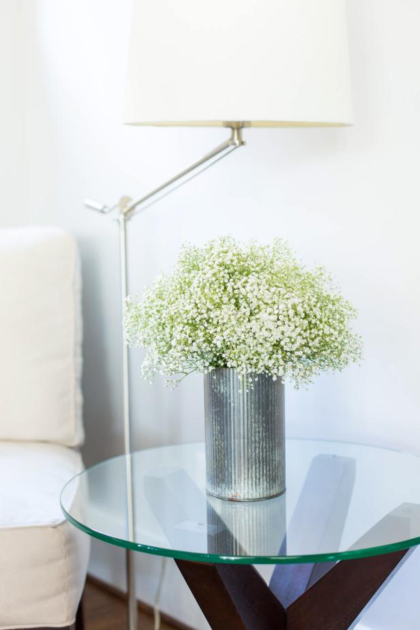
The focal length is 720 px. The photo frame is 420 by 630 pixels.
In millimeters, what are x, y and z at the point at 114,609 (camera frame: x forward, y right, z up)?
(1763, -234, -718)

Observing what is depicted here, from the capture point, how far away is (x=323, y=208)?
1303mm

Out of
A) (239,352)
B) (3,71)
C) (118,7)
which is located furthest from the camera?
(3,71)

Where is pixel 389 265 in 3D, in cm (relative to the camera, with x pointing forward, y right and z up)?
(121, 30, 8)

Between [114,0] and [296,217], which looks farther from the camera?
[114,0]

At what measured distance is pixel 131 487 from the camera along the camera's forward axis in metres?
1.10

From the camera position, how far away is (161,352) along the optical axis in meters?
0.99

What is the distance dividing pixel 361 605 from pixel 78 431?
0.81 metres

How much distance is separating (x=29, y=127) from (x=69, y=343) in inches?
30.1

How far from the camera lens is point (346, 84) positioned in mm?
1064

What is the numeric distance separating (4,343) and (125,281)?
0.30 m

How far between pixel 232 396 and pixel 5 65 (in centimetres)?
142

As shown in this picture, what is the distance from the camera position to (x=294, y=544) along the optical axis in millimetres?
834

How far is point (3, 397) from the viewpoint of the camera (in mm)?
1512

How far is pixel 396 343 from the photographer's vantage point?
1.21 m

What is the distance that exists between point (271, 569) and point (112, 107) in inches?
43.4

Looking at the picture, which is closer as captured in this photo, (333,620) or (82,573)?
(333,620)

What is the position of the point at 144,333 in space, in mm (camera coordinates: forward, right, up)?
(1000, -90, -26)

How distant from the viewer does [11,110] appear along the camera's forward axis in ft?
6.59

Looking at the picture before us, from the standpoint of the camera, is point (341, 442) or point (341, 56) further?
point (341, 442)

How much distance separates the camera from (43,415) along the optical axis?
1519 millimetres

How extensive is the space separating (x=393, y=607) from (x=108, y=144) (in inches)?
46.7

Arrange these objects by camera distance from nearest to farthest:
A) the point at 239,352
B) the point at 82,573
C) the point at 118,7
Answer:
1. the point at 239,352
2. the point at 82,573
3. the point at 118,7
